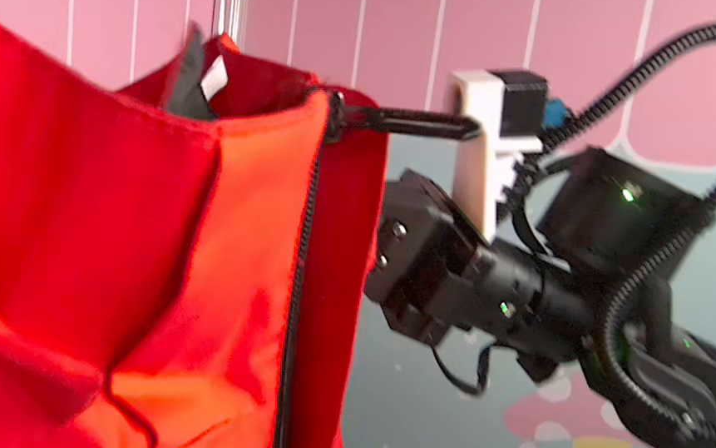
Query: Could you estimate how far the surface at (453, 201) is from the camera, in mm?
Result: Looking through the camera, the surface at (453, 201) is about 357 millimetres away.
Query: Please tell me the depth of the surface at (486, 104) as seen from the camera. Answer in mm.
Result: In this image, the depth of the surface at (486, 104) is roughly 323 millimetres.
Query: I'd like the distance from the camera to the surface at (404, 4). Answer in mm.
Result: The z-distance from the camera to the surface at (404, 4) is 760 millimetres.
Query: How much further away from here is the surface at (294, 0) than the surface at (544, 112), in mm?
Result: From the viewpoint, the surface at (294, 0) is farther than the surface at (544, 112) by approximately 473 millimetres.
